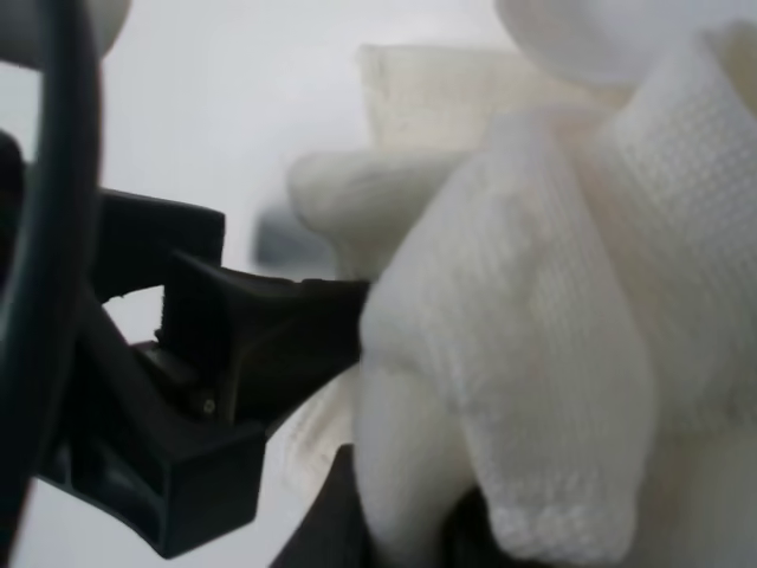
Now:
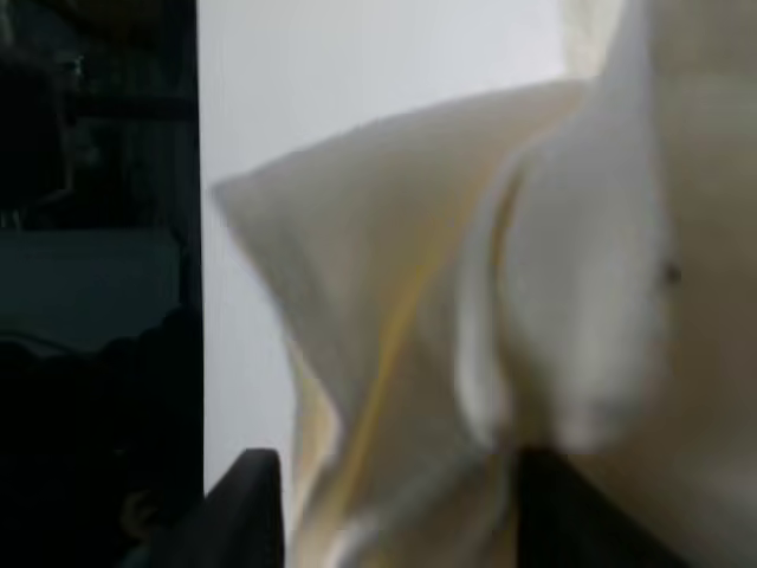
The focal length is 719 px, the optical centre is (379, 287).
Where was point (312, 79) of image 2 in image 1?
[113, 155]
